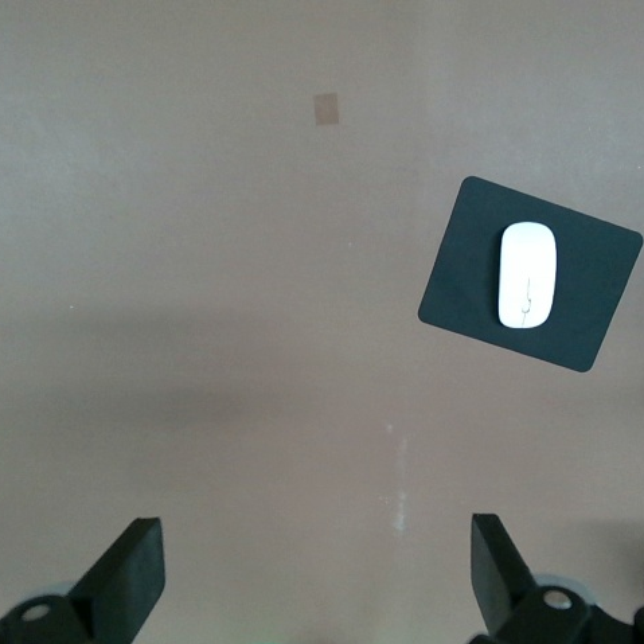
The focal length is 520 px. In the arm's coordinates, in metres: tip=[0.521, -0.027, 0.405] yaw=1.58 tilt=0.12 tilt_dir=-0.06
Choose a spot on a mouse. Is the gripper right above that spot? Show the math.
Mouse: at (529, 248)
Where the gripper would land: (345, 305)
Error right in the picture ≈ 0.193 m
Error up in the picture ≈ 0.059 m
Picture right, in the arm's axes = (cos(yaw), sin(yaw)) = (cos(1.58), sin(1.58)) = (-0.009, 1.000)
Picture up, in the arm's axes = (-sin(yaw), cos(yaw)) = (-1.000, -0.009)
Move = error right × picture right + error up × picture up = 0.193 × (-0.009, 1.000) + 0.059 × (-1.000, -0.009) = (-0.061, 0.192) m
Target = tip + move = (0.521, -0.027) + (-0.061, 0.192) = (0.460, 0.165) m
Distance to move = √((-0.061)² + 0.192²) = 0.201 m
Lined up (within 0.02 m)? 0.201 ≥ 0.02, so no
